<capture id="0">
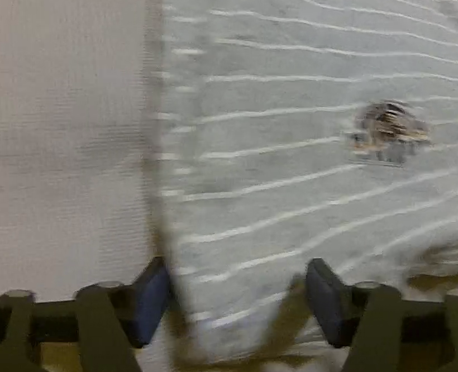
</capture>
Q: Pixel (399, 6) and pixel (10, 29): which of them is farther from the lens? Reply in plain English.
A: Pixel (399, 6) is further.
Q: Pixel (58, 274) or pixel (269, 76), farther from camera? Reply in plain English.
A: pixel (269, 76)
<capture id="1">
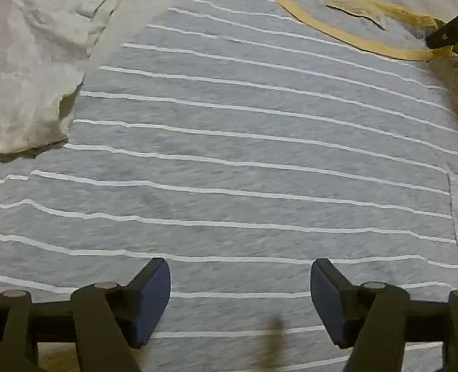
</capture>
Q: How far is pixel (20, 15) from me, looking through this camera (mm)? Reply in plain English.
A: Roughly 204 millimetres.
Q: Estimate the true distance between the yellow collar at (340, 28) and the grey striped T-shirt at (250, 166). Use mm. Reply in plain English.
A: My estimate is 158 millimetres.
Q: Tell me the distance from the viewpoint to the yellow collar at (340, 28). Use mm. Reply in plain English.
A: Close to 293 millimetres.
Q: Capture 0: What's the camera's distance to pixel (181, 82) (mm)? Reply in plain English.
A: Somewhere near 168 millimetres.
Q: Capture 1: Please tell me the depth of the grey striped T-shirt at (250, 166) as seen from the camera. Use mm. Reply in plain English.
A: Looks like 208 millimetres.
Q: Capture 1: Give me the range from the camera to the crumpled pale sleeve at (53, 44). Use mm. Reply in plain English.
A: I'd estimate 204 millimetres.
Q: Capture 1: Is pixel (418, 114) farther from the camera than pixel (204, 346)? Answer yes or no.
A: Yes.
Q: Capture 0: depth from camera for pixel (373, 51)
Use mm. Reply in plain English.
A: Around 234 millimetres.
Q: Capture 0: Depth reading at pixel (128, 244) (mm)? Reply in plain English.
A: 155 millimetres from the camera.
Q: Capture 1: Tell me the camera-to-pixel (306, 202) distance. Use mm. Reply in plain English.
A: The depth is 207 millimetres.
